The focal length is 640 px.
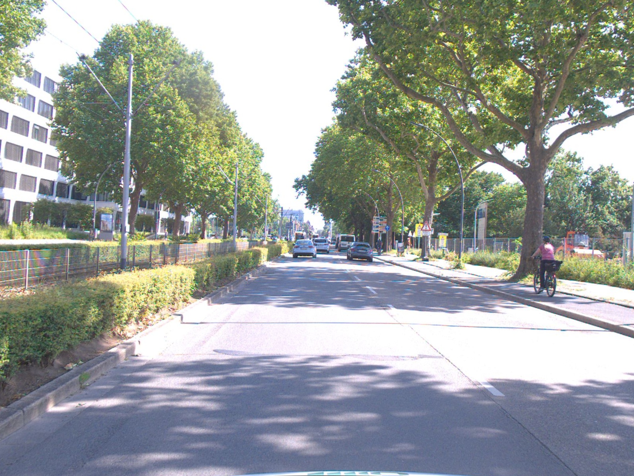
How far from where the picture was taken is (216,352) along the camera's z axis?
8874 mm

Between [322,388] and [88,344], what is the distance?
2832mm

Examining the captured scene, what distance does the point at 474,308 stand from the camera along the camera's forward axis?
52.9ft

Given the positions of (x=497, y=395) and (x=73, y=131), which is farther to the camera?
(x=73, y=131)

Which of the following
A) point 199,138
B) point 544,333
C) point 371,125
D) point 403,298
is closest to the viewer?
point 544,333

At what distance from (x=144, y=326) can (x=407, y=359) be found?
429cm

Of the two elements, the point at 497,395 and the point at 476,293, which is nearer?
the point at 497,395

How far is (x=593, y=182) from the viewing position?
76212 millimetres

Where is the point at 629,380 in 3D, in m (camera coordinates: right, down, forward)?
(3.83, 1.67, 7.81)

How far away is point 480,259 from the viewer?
147ft

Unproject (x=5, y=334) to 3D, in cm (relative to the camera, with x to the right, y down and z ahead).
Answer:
(-251, 74, 520)

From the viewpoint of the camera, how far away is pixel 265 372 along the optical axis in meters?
7.49

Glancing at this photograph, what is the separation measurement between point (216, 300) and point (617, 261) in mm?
19571

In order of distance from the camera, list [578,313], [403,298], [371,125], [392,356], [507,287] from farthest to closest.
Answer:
[371,125], [507,287], [403,298], [578,313], [392,356]

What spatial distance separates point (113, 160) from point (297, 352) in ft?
218

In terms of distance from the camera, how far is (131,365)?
26.0ft

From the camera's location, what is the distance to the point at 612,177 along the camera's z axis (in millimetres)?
75343

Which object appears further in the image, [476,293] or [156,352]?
[476,293]

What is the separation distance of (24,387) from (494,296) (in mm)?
17248

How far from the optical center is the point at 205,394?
647 cm

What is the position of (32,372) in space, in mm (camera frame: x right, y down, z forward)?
(-2738, 1233, 6191)

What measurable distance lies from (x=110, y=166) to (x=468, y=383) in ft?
227

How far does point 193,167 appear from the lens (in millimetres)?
73481
